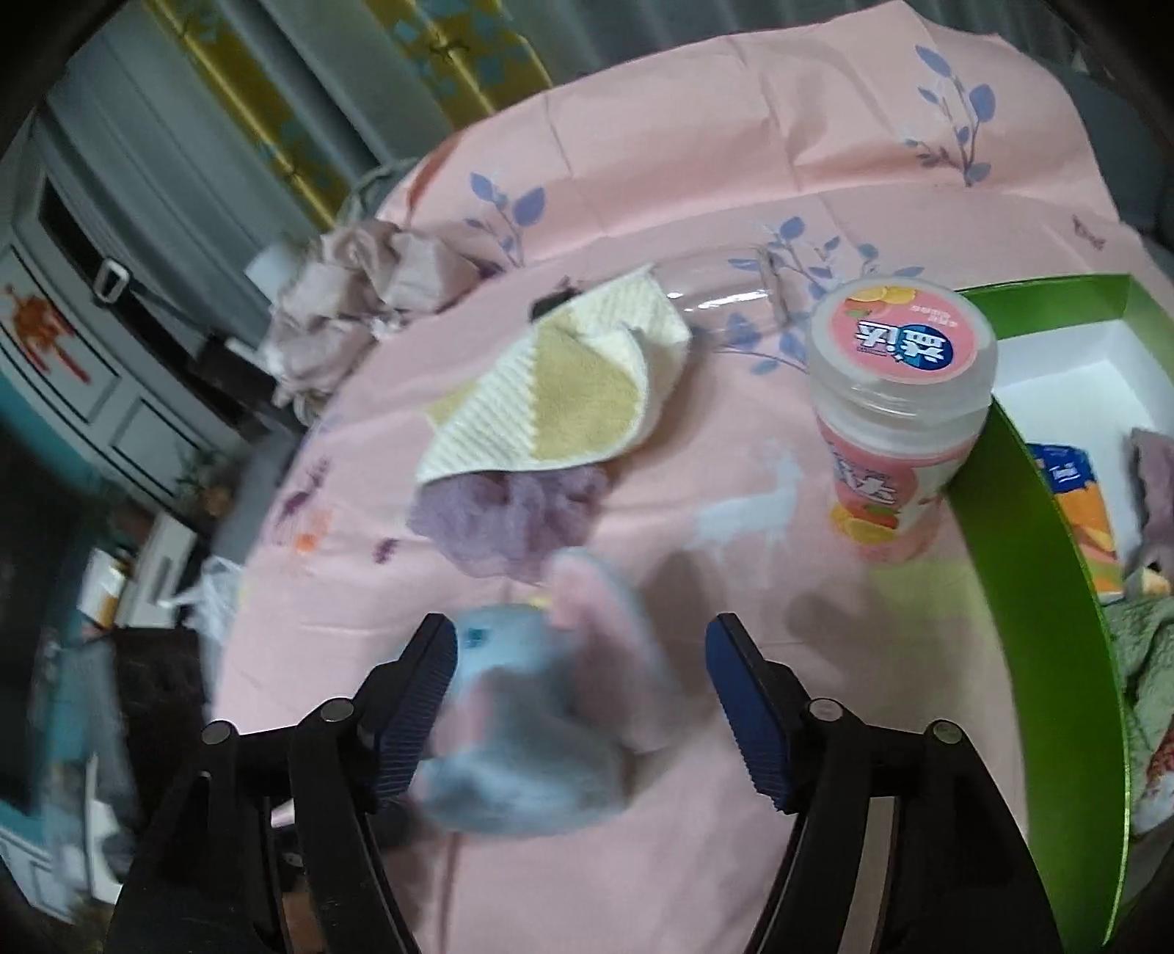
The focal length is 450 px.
(1) Is there a capped bottle in this image? (Y/N)
Solution: Y
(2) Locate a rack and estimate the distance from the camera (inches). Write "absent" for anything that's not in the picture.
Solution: absent
(3) Locate a yellow-and-white towel with one point. Write "absent" for anything that's not in the picture.
Solution: x=558, y=390
